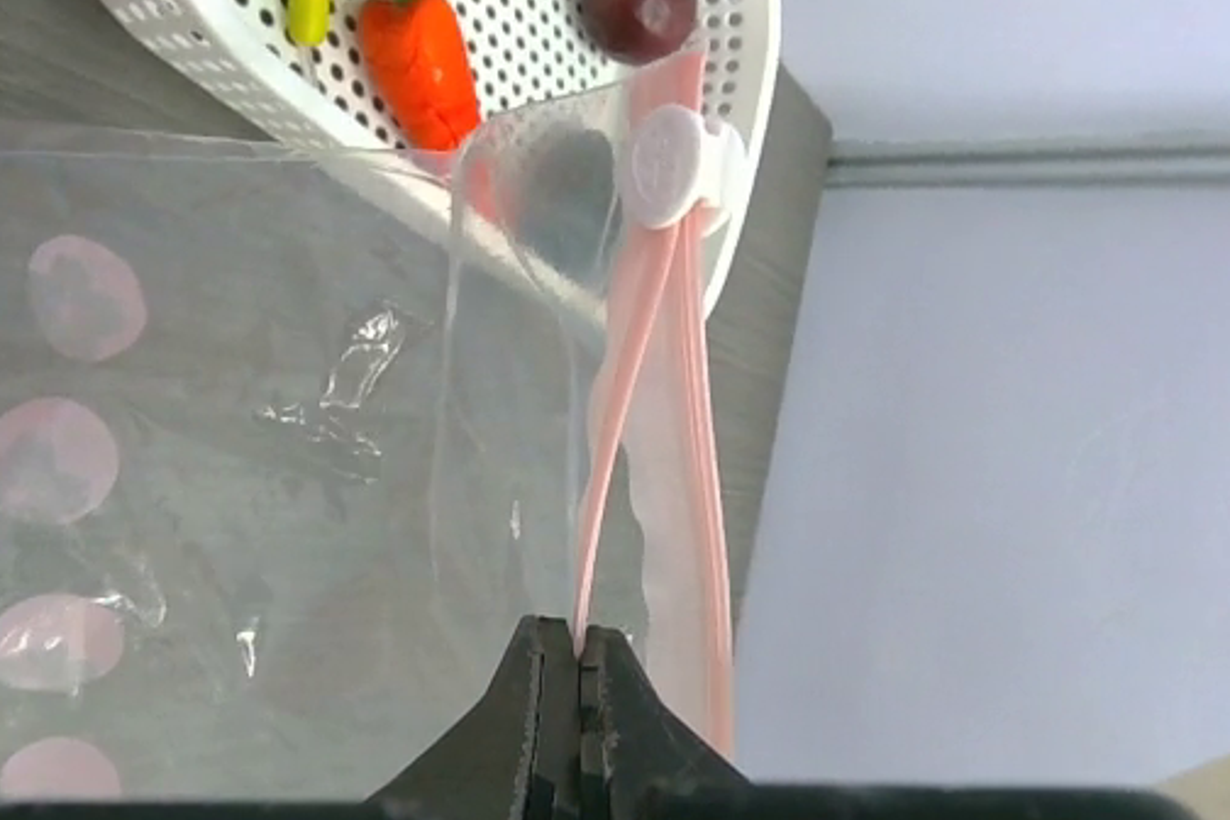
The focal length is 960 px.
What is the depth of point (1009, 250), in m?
0.773
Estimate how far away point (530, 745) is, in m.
0.095
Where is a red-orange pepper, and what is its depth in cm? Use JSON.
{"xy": [411, 37], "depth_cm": 36.9}
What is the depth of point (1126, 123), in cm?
70.4
